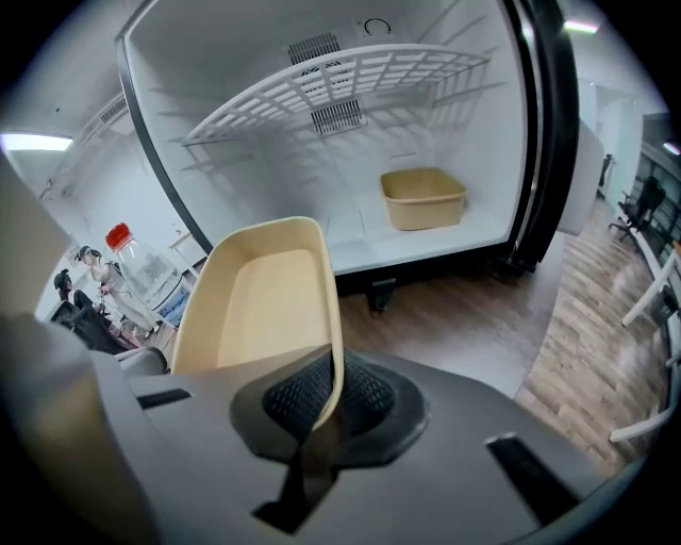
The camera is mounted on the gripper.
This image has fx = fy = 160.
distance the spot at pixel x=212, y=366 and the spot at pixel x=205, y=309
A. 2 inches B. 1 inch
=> A.
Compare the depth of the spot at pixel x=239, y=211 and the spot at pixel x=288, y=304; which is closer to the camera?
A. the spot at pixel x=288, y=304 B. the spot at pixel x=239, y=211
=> A.
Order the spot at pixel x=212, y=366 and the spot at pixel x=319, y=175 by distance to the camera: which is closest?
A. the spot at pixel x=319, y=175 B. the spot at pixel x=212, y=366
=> B.
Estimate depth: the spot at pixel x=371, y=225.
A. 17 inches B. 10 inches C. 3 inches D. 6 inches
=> B.
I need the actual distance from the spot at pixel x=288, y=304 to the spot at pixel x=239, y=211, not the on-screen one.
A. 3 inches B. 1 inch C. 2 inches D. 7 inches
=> D.
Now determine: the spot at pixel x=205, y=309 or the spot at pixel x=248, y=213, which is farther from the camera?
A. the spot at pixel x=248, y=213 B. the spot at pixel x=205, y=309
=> A.
